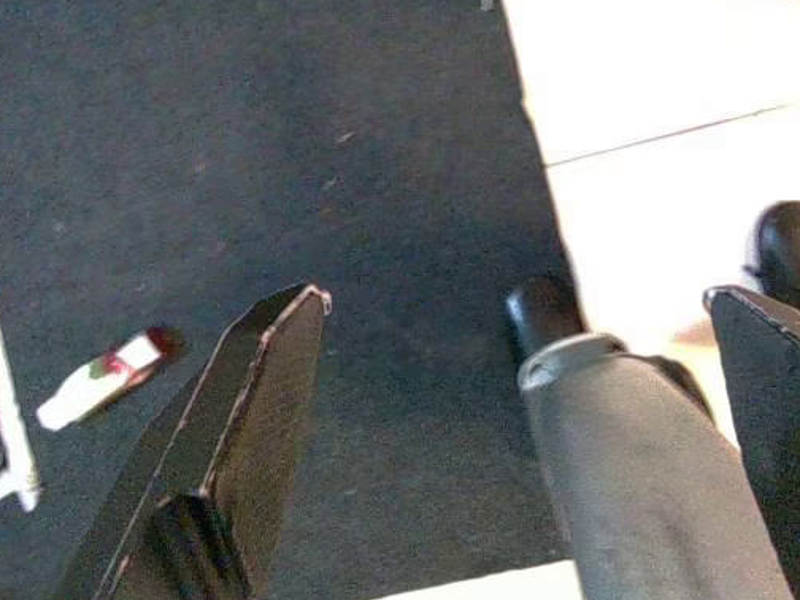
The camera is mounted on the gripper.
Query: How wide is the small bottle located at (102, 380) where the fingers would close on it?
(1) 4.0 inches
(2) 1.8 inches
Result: 2
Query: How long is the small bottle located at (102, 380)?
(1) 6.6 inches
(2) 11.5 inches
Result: 1
